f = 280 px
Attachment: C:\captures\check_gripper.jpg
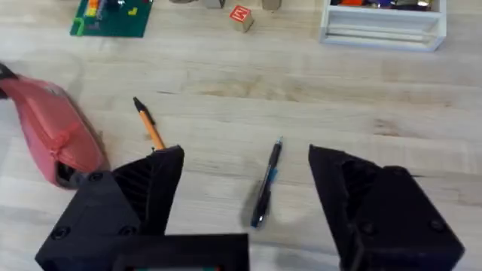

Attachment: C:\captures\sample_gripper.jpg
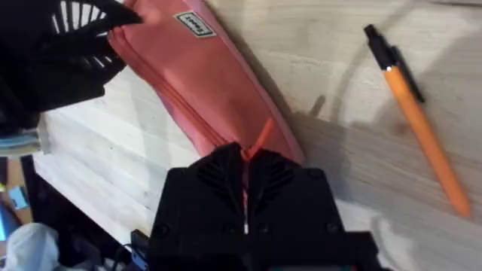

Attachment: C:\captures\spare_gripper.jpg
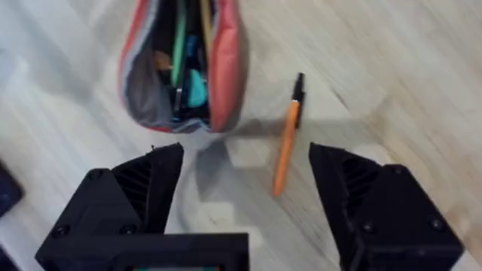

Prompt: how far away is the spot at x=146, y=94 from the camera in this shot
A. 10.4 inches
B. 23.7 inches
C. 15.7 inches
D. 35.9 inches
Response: A

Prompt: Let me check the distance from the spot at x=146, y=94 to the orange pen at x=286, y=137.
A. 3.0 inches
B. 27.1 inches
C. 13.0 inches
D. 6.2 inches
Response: D

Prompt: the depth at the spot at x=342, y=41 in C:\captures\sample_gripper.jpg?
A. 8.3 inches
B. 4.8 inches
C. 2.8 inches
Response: A

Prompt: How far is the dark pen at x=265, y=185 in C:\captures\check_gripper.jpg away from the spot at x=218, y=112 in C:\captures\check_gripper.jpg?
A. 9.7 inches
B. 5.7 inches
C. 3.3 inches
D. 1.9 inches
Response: B

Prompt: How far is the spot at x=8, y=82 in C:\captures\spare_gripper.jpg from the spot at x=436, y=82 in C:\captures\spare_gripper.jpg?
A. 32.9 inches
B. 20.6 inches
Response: B

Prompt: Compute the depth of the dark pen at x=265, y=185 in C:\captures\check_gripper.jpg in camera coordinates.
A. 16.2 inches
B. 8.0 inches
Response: A

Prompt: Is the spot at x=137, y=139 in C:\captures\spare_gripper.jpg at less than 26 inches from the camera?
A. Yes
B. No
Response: A

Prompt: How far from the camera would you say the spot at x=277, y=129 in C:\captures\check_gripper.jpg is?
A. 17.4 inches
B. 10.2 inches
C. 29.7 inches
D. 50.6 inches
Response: A

